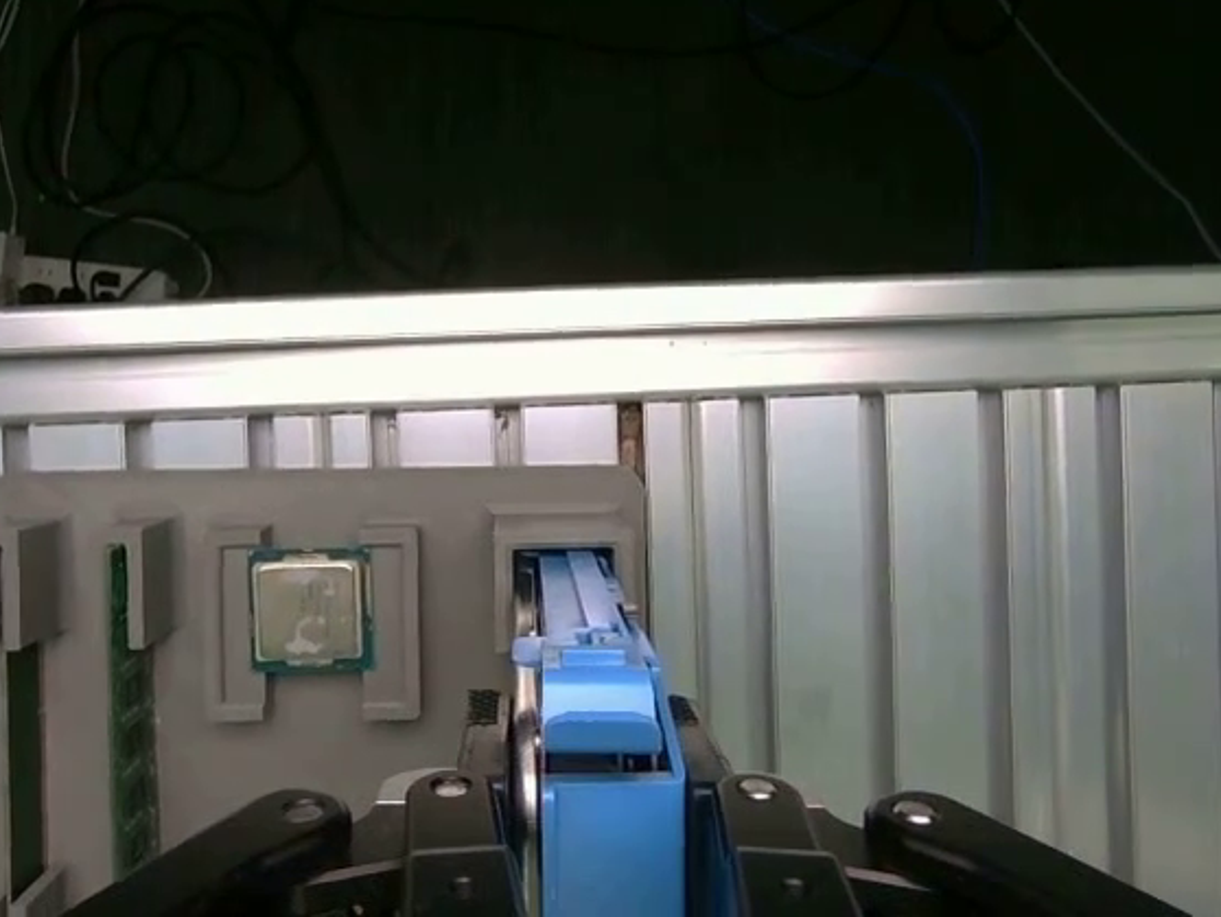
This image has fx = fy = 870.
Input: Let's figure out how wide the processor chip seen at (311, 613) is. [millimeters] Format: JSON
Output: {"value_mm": 37}
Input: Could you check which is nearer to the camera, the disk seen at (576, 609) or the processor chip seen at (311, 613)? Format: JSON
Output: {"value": "disk"}
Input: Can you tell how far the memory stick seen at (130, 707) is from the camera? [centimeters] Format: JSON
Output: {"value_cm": 25.5}
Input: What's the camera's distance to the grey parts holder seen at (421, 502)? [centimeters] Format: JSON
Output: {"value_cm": 27.4}
